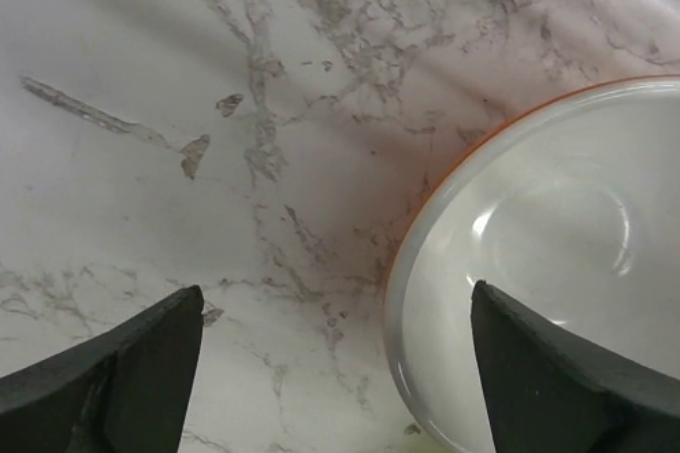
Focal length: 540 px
Along where the gripper points, the separation between its tips and the bowl @ (615,208) is 0.038 m.
Relative to the jaws, the side-to-side position of the bowl @ (615,208) is 0.093 m right.
